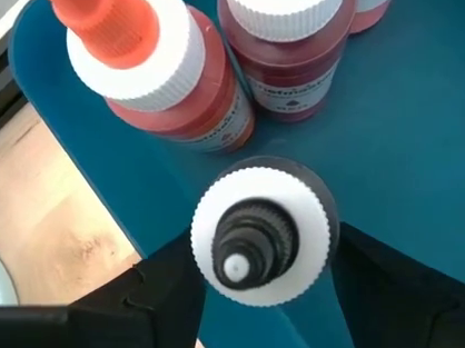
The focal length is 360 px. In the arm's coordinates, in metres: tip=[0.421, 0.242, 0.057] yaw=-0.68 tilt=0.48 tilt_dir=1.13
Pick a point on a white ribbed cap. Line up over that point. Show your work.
White ribbed cap: pixel (308, 238)
Spot straight below the gripper: (272, 240)
Gap right in the image ≈ 0.008 m
Gap up in the image ≈ 0.003 m
Image right, in the arm's axes = (cos(yaw), sin(yaw)) = (cos(-0.68), sin(-0.68)) = (0.778, -0.629)
Image up, in the arm's axes = (-sin(yaw), cos(yaw)) = (0.629, 0.778)
Move = gap right × image right + gap up × image up = 0.008 × (0.778, -0.629) + 0.003 × (0.629, 0.778) = (0.008, -0.003) m
Target = tip + move = (0.421, 0.242) + (0.008, -0.003) = (0.429, 0.239) m
Length of the move = √(0.008² + (-0.003)²) = 0.009 m
Lined up to begin with (within 0.02 m)? 0.009 < 0.02, so yes
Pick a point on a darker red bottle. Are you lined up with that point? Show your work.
Darker red bottle: pixel (287, 41)
Spot straight below the gripper: (272, 240)
Gap right in the image ≈ 0.005 m
Gap up in the image ≈ 0.044 m
Image right, in the arm's axes = (cos(yaw), sin(yaw)) = (cos(-0.68), sin(-0.68)) = (0.778, -0.629)
Image up, in the arm's axes = (-sin(yaw), cos(yaw)) = (0.629, 0.778)
Move = gap right × image right + gap up × image up = 0.005 × (0.778, -0.629) + 0.044 × (0.629, 0.778) = (0.032, 0.031) m
Target = tip + move = (0.421, 0.242) + (0.032, 0.031) = (0.453, 0.273) m
Length of the move = √(0.032² + 0.031²) = 0.045 m
Lined up (within 0.02 m)? 0.045 ≥ 0.02, so no
